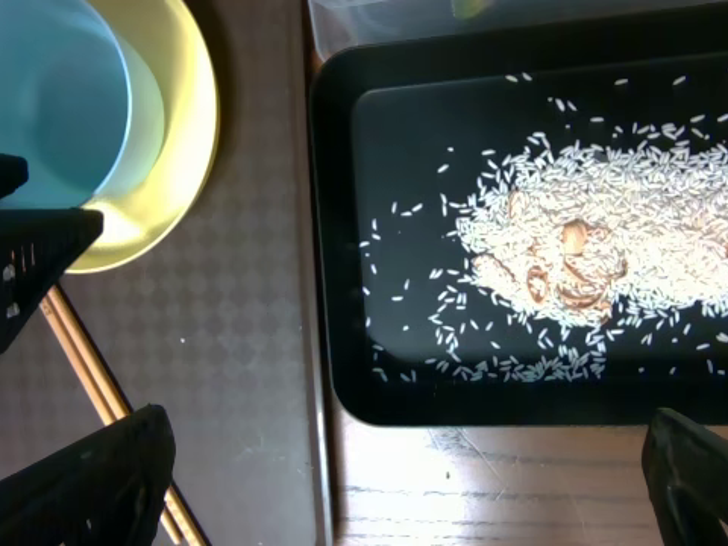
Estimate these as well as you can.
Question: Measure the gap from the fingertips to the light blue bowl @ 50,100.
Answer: 32.7 cm

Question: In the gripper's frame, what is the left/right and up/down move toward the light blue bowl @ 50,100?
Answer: 21.7 cm to the left; 4.2 cm up

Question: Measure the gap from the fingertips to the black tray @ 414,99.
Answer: 21.6 cm

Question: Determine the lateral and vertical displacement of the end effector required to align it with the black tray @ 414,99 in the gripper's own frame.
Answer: 0.6 cm to the right; 4.5 cm up

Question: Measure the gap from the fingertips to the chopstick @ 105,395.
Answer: 29.5 cm

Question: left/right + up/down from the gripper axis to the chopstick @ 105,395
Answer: 19.2 cm to the left; 13.3 cm down

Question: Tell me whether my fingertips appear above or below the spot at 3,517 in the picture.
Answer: above

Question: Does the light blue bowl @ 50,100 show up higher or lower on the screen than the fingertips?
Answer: higher

